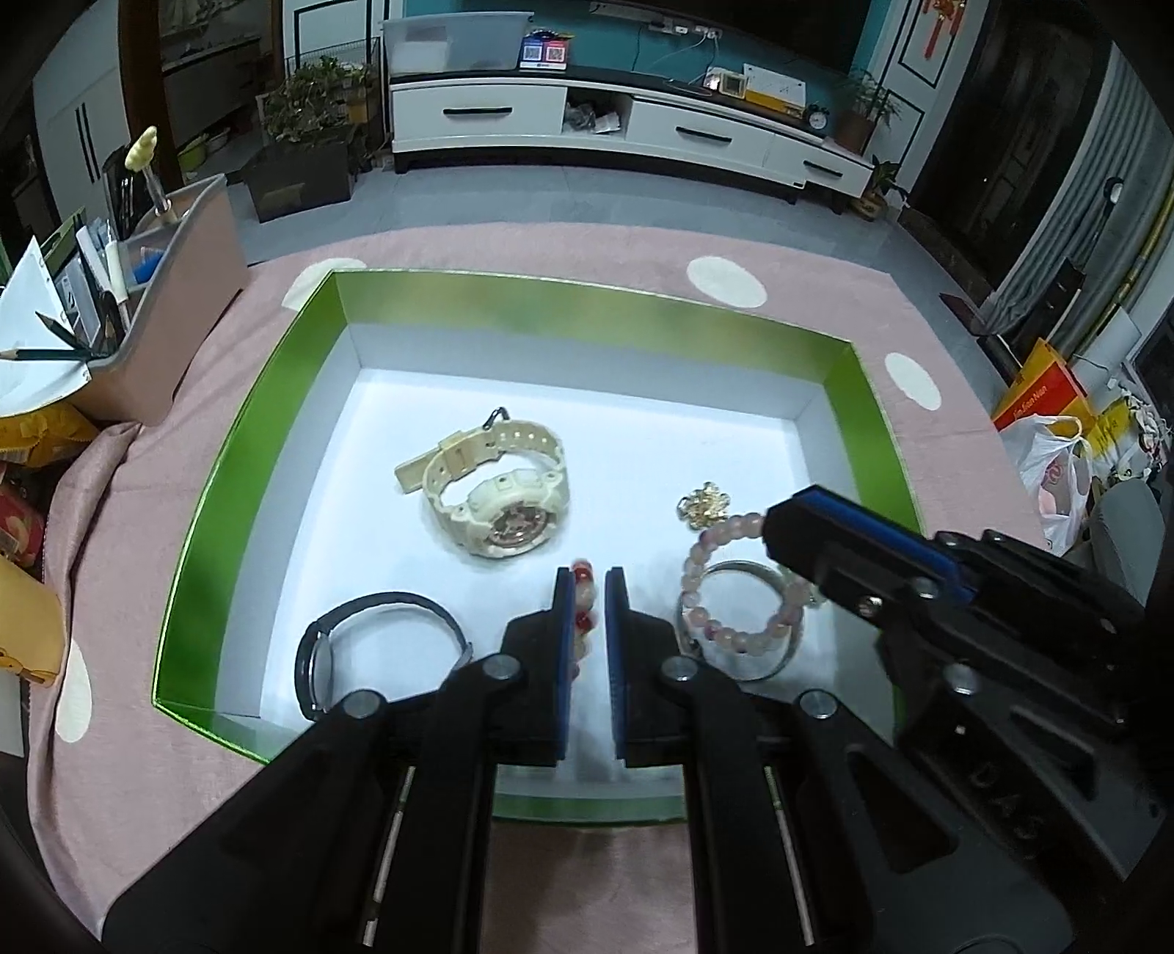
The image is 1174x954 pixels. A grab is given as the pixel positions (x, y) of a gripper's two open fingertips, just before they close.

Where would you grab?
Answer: [[381, 500], [577, 485]]

